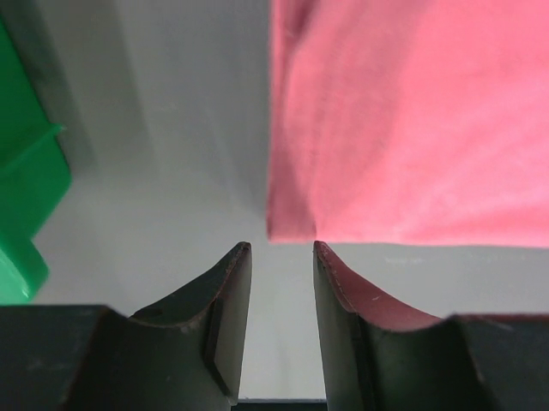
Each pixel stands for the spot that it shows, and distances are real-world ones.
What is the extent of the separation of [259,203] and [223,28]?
0.254 feet

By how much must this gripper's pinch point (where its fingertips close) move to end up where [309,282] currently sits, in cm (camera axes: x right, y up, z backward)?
(1.7, -2.6, -5.0)

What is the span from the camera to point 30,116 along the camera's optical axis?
126 mm

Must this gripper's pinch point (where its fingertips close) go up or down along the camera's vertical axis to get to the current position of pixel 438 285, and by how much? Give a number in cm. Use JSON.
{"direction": "down", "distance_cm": 2.8}

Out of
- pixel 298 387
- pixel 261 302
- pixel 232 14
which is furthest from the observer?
pixel 298 387

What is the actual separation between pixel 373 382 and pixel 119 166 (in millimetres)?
139

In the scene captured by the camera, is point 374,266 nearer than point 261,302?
Yes

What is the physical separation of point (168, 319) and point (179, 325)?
0.045ft

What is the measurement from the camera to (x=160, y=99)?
5.18 inches

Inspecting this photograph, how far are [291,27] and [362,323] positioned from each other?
0.096m

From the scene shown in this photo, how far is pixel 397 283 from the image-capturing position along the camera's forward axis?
197 mm

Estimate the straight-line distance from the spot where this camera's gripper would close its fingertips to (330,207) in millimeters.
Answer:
32

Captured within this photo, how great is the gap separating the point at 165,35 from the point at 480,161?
0.439ft

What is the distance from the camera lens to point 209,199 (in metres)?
0.162

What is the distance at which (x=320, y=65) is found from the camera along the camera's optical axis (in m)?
0.119

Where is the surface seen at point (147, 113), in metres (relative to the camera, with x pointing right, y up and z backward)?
(-0.054, 0.038, -0.135)

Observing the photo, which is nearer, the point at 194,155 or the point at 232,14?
the point at 232,14

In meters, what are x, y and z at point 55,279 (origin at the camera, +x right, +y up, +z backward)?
(-0.141, -0.046, -0.208)

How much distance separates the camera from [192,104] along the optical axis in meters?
0.132

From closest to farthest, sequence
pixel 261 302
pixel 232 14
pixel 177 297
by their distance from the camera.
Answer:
pixel 177 297 < pixel 232 14 < pixel 261 302

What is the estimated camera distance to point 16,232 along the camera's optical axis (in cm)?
10.5

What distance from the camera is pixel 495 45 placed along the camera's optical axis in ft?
0.370

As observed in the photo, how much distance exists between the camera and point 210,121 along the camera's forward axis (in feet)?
0.447

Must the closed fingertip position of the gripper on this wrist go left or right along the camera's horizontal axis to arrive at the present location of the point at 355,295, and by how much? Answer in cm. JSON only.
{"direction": "right", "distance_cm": 1.9}

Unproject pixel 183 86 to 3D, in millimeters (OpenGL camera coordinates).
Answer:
(-37, 46, -128)

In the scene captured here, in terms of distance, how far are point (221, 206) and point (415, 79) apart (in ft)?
0.330

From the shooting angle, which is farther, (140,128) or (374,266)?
(374,266)
